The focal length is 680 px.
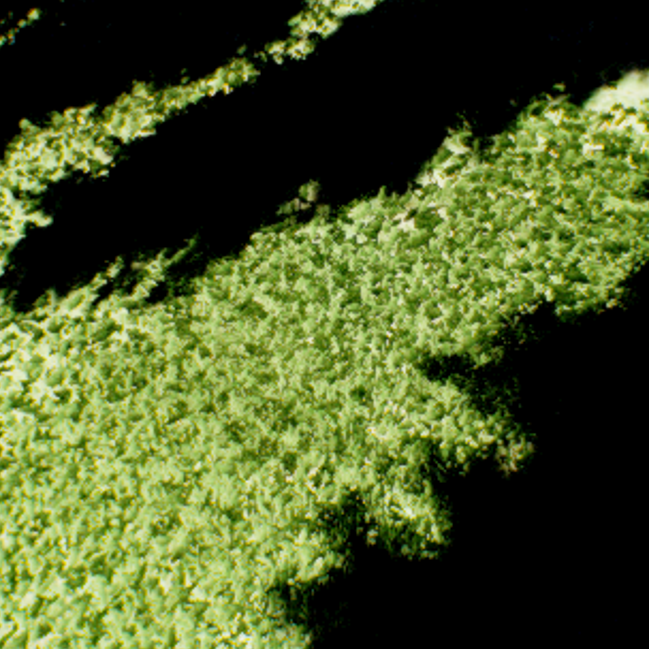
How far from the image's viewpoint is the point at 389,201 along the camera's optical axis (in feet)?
15.9

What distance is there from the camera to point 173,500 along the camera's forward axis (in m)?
4.21

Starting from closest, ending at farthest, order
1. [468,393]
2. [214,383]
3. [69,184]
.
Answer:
[468,393], [214,383], [69,184]

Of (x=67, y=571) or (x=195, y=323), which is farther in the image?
(x=195, y=323)

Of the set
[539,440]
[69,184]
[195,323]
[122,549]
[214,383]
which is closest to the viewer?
[539,440]

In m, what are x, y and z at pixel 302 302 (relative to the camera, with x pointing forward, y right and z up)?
(4.70, -0.15, 0.17)

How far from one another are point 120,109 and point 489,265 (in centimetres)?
483

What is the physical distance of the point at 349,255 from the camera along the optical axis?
4706mm

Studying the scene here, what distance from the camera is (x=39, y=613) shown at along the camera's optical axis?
13.8 ft

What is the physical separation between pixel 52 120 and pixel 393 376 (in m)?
5.79

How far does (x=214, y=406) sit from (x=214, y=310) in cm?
77

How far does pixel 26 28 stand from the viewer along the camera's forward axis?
10468 mm

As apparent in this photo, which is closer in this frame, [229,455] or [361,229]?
[229,455]

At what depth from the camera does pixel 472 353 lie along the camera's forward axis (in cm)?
393

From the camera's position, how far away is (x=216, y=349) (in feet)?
15.7

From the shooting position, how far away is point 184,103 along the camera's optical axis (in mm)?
6812

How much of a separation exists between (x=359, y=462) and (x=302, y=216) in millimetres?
2047

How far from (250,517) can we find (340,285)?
1577 mm

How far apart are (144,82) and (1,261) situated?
2.53 metres

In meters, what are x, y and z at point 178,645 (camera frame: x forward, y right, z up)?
(3.79, -0.75, -1.65)

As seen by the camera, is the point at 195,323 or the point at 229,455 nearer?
the point at 229,455

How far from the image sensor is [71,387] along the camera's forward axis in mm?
5220

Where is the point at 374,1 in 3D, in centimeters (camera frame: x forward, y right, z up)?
(665, 51, 330)
